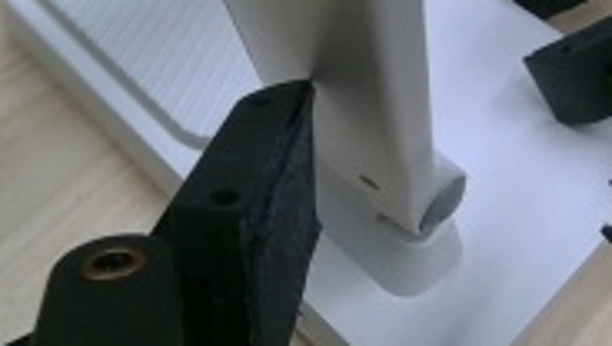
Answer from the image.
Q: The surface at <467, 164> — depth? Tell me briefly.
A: The range from the camera to the surface at <467, 164> is 18.0 centimeters.
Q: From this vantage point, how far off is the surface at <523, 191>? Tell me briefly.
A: Looking through the camera, the surface at <523, 191> is about 17.5 centimeters away.
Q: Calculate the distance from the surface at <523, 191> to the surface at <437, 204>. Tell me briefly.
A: Between the surface at <523, 191> and the surface at <437, 204>, the distance is 4.2 centimeters.
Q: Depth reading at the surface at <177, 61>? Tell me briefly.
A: The range from the camera to the surface at <177, 61> is 19.0 centimeters.
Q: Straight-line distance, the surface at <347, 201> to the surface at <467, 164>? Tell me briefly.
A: Measured in 3D, the distance from the surface at <347, 201> to the surface at <467, 164> is 3.8 centimeters.
